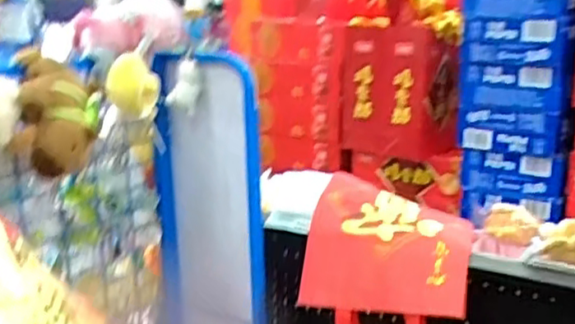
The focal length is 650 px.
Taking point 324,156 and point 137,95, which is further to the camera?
point 324,156

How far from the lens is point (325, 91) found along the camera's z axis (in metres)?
2.191

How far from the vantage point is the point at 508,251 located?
3.511 ft

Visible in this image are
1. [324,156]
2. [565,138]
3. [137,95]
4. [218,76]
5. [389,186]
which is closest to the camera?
[137,95]

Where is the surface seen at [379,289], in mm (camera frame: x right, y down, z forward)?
(145, 200, 1023)

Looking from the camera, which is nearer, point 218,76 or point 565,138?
point 218,76

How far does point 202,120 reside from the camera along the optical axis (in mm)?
1102

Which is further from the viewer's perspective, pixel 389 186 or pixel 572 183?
pixel 389 186

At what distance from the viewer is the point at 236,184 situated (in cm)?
116.8

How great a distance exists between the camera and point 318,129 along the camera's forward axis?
7.337 feet

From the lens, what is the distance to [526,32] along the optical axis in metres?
1.721

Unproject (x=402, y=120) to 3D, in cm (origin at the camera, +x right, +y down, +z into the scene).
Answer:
(36.2, -13.1, 204.2)

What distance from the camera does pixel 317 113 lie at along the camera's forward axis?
2.209 m

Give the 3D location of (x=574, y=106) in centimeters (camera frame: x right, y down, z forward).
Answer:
(76.2, -14.7, 172.7)

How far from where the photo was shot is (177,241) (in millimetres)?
1183

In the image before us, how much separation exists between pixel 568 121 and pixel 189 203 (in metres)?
1.105

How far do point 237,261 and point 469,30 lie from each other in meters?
1.123

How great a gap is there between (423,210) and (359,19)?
4.017 ft

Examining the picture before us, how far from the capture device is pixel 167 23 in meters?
1.082

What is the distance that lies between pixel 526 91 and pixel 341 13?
2.396 ft

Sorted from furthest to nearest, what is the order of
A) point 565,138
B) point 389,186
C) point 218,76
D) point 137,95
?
1. point 389,186
2. point 565,138
3. point 218,76
4. point 137,95

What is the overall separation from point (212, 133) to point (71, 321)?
2.408 feet

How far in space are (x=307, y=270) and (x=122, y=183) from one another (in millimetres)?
345
